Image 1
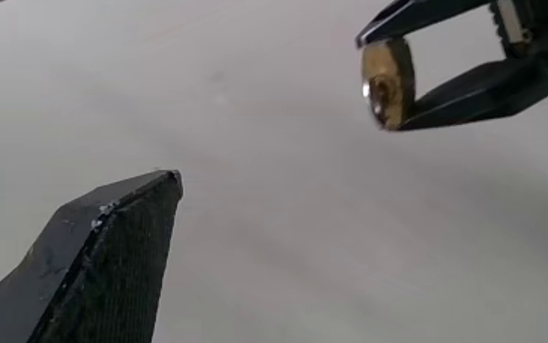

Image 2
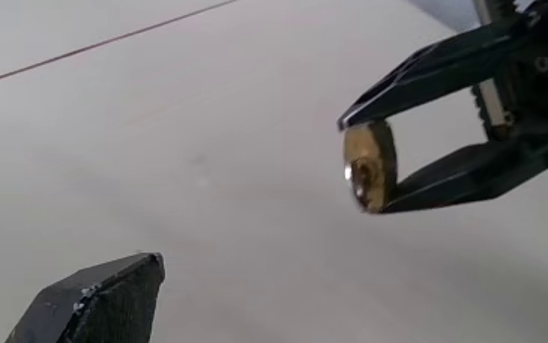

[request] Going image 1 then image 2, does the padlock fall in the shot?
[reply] yes
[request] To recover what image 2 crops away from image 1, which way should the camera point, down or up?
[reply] down
